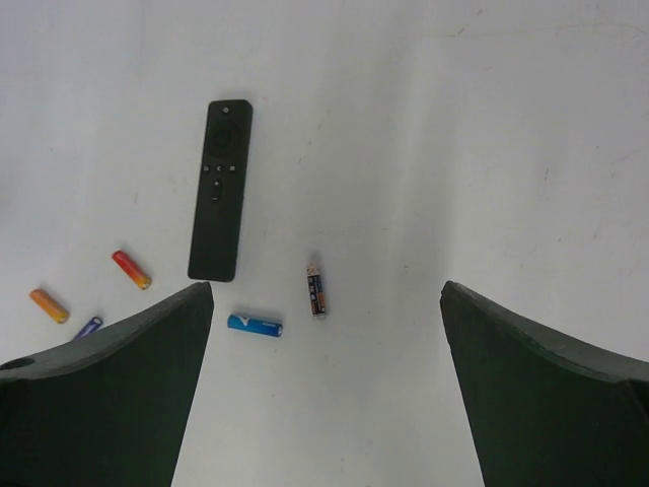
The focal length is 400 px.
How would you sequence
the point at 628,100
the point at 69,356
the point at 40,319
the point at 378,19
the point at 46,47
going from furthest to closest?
the point at 46,47, the point at 40,319, the point at 378,19, the point at 628,100, the point at 69,356

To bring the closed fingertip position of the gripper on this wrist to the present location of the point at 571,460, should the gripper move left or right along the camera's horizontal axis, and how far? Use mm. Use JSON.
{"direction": "right", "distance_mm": 46}

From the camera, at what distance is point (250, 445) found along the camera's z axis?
0.298 metres

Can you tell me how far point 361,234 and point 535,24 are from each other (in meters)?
0.197

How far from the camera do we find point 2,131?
1.327 feet

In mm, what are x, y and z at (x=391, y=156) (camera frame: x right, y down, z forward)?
(47, -67, 298)

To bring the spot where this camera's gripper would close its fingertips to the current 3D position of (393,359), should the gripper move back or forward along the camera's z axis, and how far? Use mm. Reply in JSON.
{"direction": "forward", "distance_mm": 129}

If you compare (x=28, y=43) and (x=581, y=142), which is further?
(x=28, y=43)

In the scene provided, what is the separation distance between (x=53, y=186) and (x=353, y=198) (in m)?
0.296

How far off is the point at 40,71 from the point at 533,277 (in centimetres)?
49.8

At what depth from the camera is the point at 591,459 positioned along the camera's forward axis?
68mm

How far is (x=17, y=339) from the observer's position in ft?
1.202

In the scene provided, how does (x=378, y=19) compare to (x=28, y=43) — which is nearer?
(x=378, y=19)

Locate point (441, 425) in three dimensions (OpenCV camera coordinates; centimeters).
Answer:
(7.6, 12.1, 26.5)

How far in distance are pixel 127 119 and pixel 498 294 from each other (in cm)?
35.4

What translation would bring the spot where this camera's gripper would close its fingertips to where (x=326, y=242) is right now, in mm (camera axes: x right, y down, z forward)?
(-1, -19, 154)

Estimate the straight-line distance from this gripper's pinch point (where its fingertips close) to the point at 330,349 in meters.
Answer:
0.154

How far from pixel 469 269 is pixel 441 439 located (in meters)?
0.116

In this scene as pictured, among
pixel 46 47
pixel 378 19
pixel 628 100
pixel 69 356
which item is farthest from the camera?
pixel 46 47

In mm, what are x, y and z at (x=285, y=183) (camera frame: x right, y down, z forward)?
(-35, -50, 318)

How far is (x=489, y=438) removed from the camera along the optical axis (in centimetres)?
10.6

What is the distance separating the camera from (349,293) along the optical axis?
29.3 cm

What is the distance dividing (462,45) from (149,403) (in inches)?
12.19

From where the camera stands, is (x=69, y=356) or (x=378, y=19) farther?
(x=378, y=19)

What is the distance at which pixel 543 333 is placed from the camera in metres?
0.094

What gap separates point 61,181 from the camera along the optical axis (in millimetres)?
377

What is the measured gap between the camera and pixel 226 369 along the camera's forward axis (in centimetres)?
31.0
